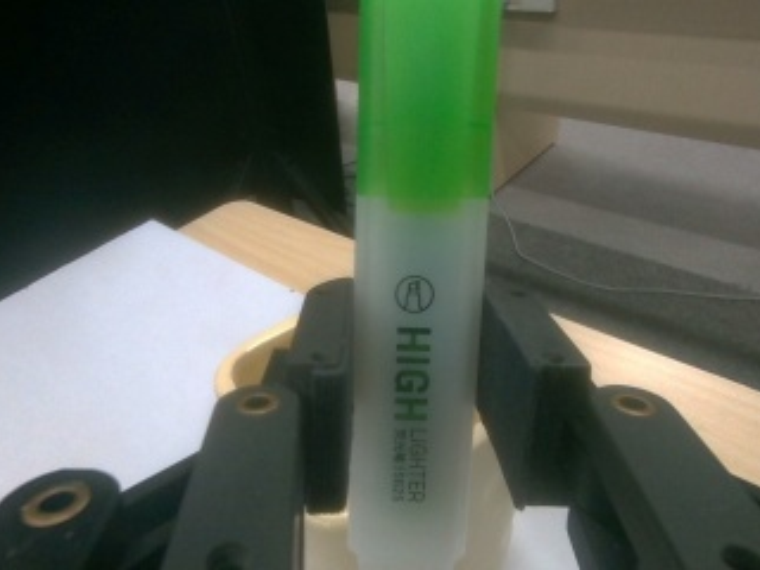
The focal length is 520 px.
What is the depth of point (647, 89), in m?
1.312
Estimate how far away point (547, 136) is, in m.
2.017
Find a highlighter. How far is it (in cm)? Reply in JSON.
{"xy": [428, 39], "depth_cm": 7.8}
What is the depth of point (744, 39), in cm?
114.5
